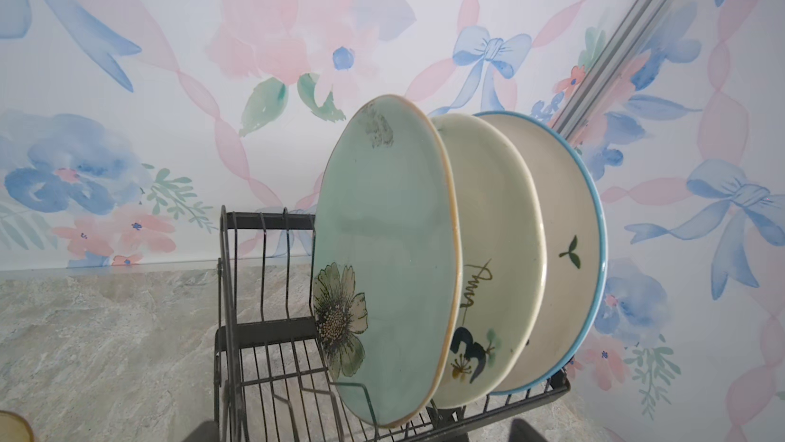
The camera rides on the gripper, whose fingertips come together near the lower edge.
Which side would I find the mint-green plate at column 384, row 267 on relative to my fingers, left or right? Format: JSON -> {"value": "right"}
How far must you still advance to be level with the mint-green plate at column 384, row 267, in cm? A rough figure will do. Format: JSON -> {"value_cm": 12}
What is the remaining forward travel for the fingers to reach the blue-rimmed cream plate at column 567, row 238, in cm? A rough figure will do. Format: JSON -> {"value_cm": 11}
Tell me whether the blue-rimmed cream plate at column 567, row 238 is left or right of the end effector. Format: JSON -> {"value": "right"}
